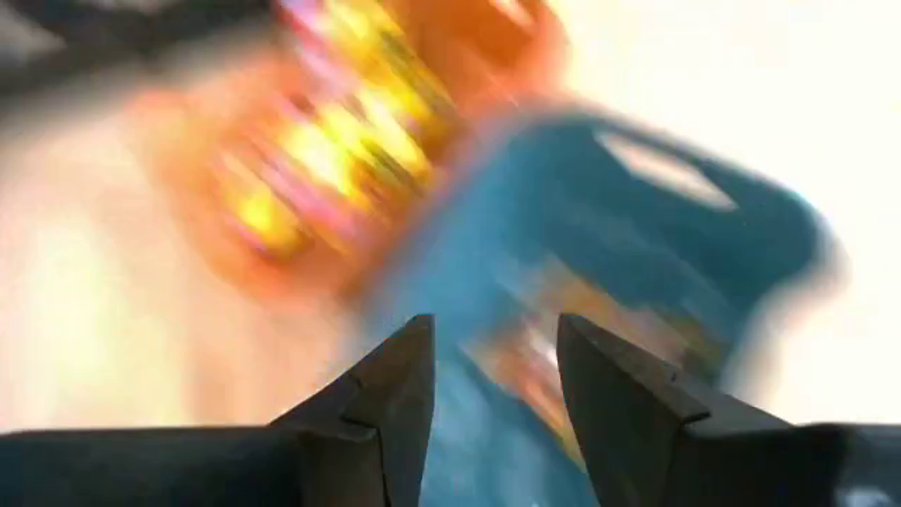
Q: After a horizontal flip of the picture, would the brown-orange candy at pixel x=528, y=358 sit further to the right or left than the yellow candy at pixel x=331, y=155?
A: left
Q: Suppose the photo is turned upside down. Does the brown-orange candy at pixel x=528, y=358 end up nearer the top than the yellow candy at pixel x=331, y=155?
A: yes
Q: If image x increased to the left instead, would the x of the brown-orange candy at pixel x=528, y=358 minus the x of the yellow candy at pixel x=331, y=155 be positive or negative?
A: negative
